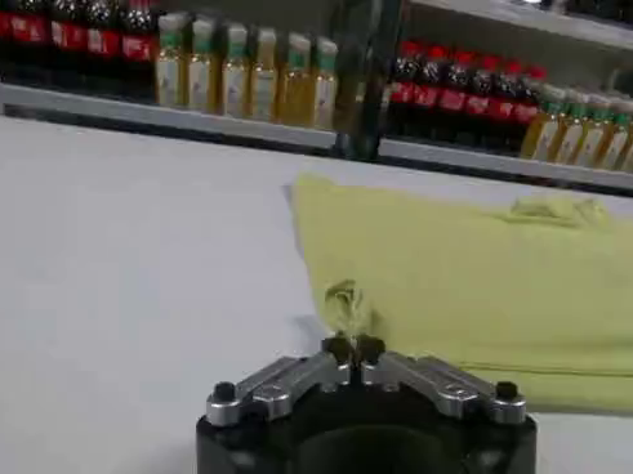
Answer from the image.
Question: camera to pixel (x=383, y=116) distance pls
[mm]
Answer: 979 mm

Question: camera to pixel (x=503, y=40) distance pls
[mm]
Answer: 1330 mm

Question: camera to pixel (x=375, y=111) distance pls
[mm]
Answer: 967 mm

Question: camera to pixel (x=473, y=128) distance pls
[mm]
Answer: 1132 mm

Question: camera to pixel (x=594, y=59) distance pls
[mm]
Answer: 1421 mm

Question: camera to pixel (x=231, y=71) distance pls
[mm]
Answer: 992 mm

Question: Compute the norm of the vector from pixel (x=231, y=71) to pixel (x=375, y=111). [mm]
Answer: 347 mm

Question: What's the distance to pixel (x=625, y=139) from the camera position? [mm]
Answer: 1184 mm

